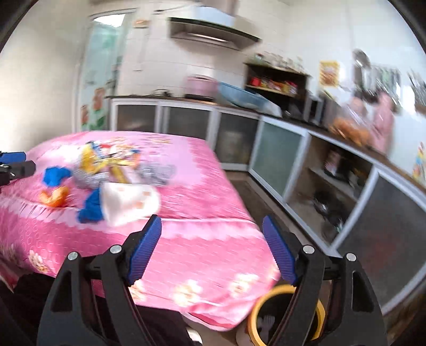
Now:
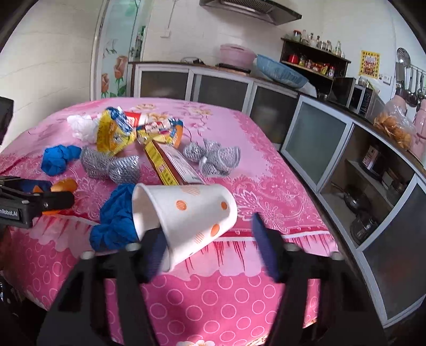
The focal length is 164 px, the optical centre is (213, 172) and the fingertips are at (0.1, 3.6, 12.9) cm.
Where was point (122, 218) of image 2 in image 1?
[96, 205]
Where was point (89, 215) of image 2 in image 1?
[77, 206]
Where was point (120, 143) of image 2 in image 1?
[97, 166]
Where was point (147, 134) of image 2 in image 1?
[114, 160]
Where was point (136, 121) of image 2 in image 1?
[108, 151]
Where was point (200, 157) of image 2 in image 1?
[148, 173]
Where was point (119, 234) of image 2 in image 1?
[94, 213]
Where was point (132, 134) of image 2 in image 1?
[104, 160]
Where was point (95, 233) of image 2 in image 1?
[81, 214]
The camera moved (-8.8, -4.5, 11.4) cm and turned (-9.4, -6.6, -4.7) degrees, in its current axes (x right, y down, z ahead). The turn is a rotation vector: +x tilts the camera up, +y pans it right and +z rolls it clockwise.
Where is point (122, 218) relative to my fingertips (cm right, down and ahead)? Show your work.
Match in image 1: (96, 205)
Lens distortion: significant, but it mostly cancels in the depth
Without the rotation = (96, 205) rotated by (9.4, 6.6, 4.7) degrees = (123, 168)
Disparity in y = 168 - 218 = -50 px
Pixels from centre = 168 - 172 = -4 px
Depth = (focal length · move down - pixels from centre · move ahead) / disparity = (164 · (-4.5) - (-4) · 11.4) / (-50) = (-738 - (-45.6)) / (-50) = -692.4 / (-50) = 13.8 cm
Right of the camera ≈ -8.9 cm
Down from the camera ≈ 4.5 cm
From the fingertips = (right, down, depth) - fingertips = (-8.9, 4.5, 13.8) - (0.1, 3.6, 12.9) = (-9.0, 0.9, 0.9) cm
Would closing now pinch that exact spot? no
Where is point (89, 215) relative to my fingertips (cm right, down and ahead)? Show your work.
Match in image 1: (77, 206)
Lens distortion: significant, but it mostly cancels in the depth
Without the rotation = (77, 206) rotated by (9.4, 6.6, 4.7) degrees = (107, 168)
Disparity in y = 168 - 215 = -47 px
Pixels from centre = 168 - 172 = -4 px
Depth = (focal length · move down - pixels from centre · move ahead) / disparity = (164 · (-4.5) - (-4) · 11.4) / (-47) = (-738 - (-45.6)) / (-47) = -692.4 / (-47) = 14.7 cm
Right of the camera ≈ -14.6 cm
Down from the camera ≈ 5.1 cm
From the fingertips = (right, down, depth) - fingertips = (-14.6, 5.1, 14.7) - (0.1, 3.6, 12.9) = (-14.7, 1.5, 1.8) cm
Would closing now pinch that exact spot? no
